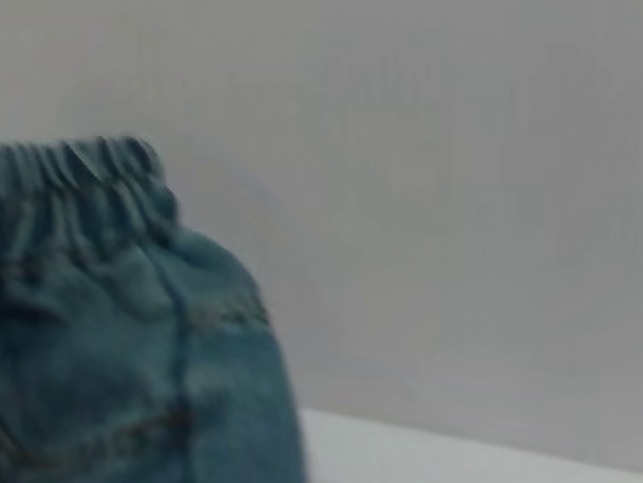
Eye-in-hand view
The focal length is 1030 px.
**Question:** How far does the camera sit from point 538,165, in mm? Answer in JSON.
**Answer:** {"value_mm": 344}

**Question:** Tell me the distance from the viewpoint to point 77,22. (in mm) Answer in JSON.
**Answer:** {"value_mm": 382}

**Question:** How far does the camera sit from point 608,24, in mm? Answer in JSON.
**Answer:** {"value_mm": 321}

**Question:** Give the depth of point 313,5 relative to the camera. (in mm) Answer in JSON.
**Answer:** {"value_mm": 350}

**Question:** Can you tell how far point 249,77 is from the camera, in mm? Answer in JSON.
**Answer:** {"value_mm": 369}

